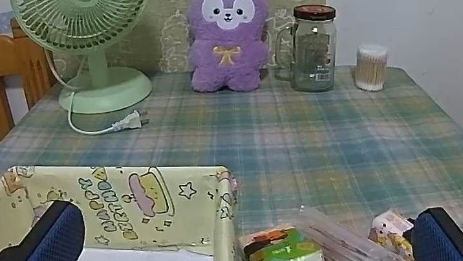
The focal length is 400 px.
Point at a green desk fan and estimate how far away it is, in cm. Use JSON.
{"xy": [81, 1], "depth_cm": 50.7}
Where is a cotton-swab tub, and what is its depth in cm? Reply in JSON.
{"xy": [372, 67], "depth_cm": 66.3}
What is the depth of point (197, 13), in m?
0.674
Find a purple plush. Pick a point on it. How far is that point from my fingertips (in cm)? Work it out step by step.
Where the fingertips would meet: pixel (245, 194), depth ≈ 13.1 cm
Purple plush: pixel (227, 40), depth ≈ 65.6 cm
Ahead = object depth - fingertip depth = 65.6 - 13.1 = 52.5 cm
Right of the fingertips ≈ -3.0 cm
Down from the fingertips ≈ -11.8 cm
Distance = √(ahead² + right² + down²) = √(52.5² + (-3.0)² + (-11.8)²) = 53.9 cm
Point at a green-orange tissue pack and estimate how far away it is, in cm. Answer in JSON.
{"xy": [284, 257], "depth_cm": 28.4}
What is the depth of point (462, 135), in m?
0.520
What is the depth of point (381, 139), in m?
0.523
